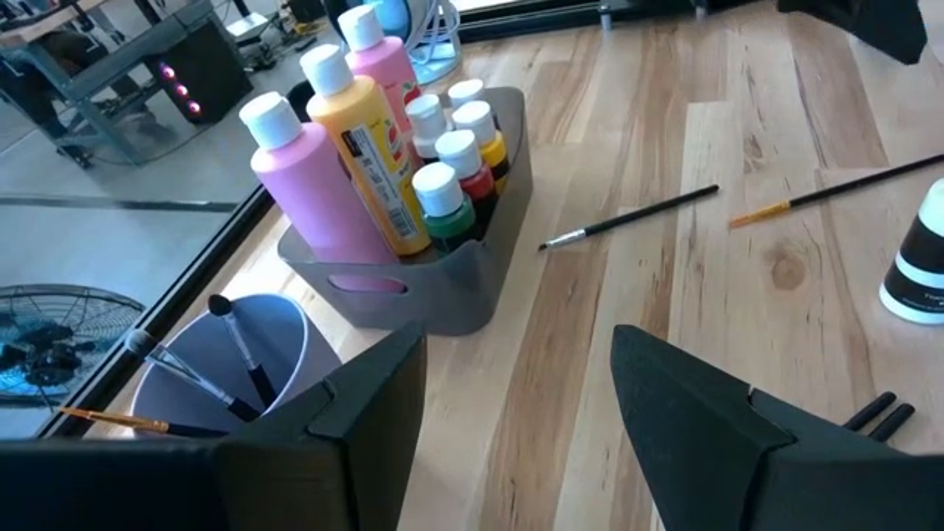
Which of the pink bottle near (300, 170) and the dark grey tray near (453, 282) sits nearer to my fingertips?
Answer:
The dark grey tray.
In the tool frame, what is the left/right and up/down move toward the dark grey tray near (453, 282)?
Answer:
Left 2.4 cm and down 5.0 cm.
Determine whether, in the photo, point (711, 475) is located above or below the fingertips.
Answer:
Below.
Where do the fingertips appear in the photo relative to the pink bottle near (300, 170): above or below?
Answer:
Below.
